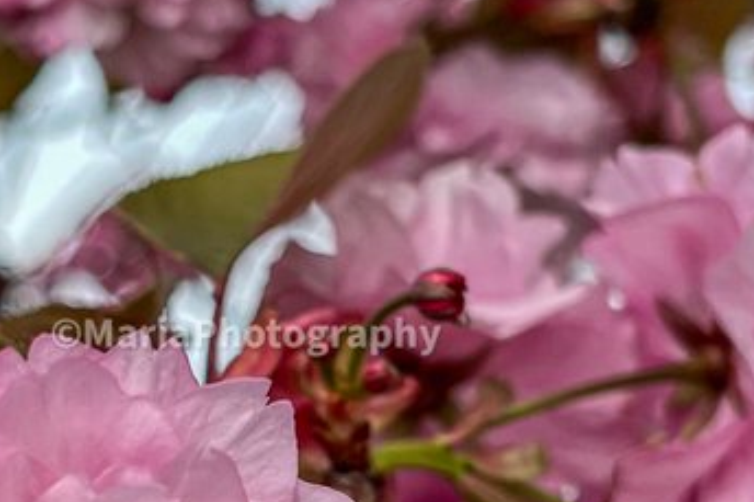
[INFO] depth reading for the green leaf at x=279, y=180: 0.30 metres.
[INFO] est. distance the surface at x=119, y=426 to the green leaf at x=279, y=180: 0.08 metres.
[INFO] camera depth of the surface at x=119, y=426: 0.23 metres.
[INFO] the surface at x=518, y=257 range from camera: 0.30 metres.
